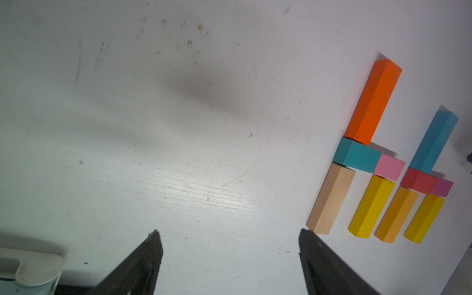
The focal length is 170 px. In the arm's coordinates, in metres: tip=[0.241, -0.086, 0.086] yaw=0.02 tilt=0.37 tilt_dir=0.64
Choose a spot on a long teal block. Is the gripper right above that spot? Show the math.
Long teal block: at (354, 155)
Spot straight below the gripper: (211, 179)
Offset right in the picture ≈ 0.170 m
Offset up in the picture ≈ 0.012 m
Picture right, in the arm's axes = (cos(yaw), sin(yaw)) = (cos(0.02), sin(0.02)) = (1.000, 0.020)
Picture up, in the arm's axes = (-sin(yaw), cos(yaw)) = (-0.020, 1.000)
Move = offset right × picture right + offset up × picture up = 0.170 × (1.000, 0.020) + 0.012 × (-0.020, 1.000) = (0.170, 0.015) m
Goal = tip + move = (0.241, -0.086) + (0.170, 0.015) = (0.411, -0.071) m
Distance to move = √(0.170² + 0.015²) = 0.171 m
Lined up (within 0.02 m)? 0.171 ≥ 0.02, so no
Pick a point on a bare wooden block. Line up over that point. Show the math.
Bare wooden block: at (340, 176)
Spot straight below the gripper: (211, 179)
Offset right in the picture ≈ 0.154 m
Offset up in the picture ≈ -0.013 m
Picture right, in the arm's axes = (cos(yaw), sin(yaw)) = (cos(0.02), sin(0.02)) = (1.000, 0.020)
Picture up, in the arm's axes = (-sin(yaw), cos(yaw)) = (-0.020, 1.000)
Move = offset right × picture right + offset up × picture up = 0.154 × (1.000, 0.020) + (-0.013) × (-0.020, 1.000) = (0.154, -0.010) m
Goal = tip + move = (0.241, -0.086) + (0.154, -0.010) = (0.395, -0.096) m
Distance to move = √(0.154² + (-0.010)²) = 0.154 m
Already lined up (within 0.02 m)? 0.154 ≥ 0.02, so no
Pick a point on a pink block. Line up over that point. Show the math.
Pink block: at (389, 168)
Spot straight below the gripper: (211, 179)
Offset right in the picture ≈ 0.241 m
Offset up in the picture ≈ -0.014 m, ignoring height (the point only appears above the landing spot because of the viewpoint)
Picture right, in the arm's axes = (cos(yaw), sin(yaw)) = (cos(0.02), sin(0.02)) = (1.000, 0.020)
Picture up, in the arm's axes = (-sin(yaw), cos(yaw)) = (-0.020, 1.000)
Move = offset right × picture right + offset up × picture up = 0.241 × (1.000, 0.020) + (-0.014) × (-0.020, 1.000) = (0.241, -0.009) m
Goal = tip + move = (0.241, -0.086) + (0.241, -0.009) = (0.482, -0.095) m
Distance to move = √(0.241² + (-0.009)²) = 0.241 m
Already lined up (within 0.02 m)? 0.241 ≥ 0.02, so no
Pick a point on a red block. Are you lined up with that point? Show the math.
Red block: at (417, 180)
Spot straight below the gripper: (211, 179)
Offset right in the picture ≈ 0.315 m
Offset up in the picture ≈ -0.042 m
Picture right, in the arm's axes = (cos(yaw), sin(yaw)) = (cos(0.02), sin(0.02)) = (1.000, 0.020)
Picture up, in the arm's axes = (-sin(yaw), cos(yaw)) = (-0.020, 1.000)
Move = offset right × picture right + offset up × picture up = 0.315 × (1.000, 0.020) + (-0.042) × (-0.020, 1.000) = (0.316, -0.036) m
Goal = tip + move = (0.241, -0.086) + (0.316, -0.036) = (0.557, -0.122) m
Distance to move = √(0.316² + (-0.036)²) = 0.318 m
Lined up (within 0.02 m)? 0.318 ≥ 0.02, so no
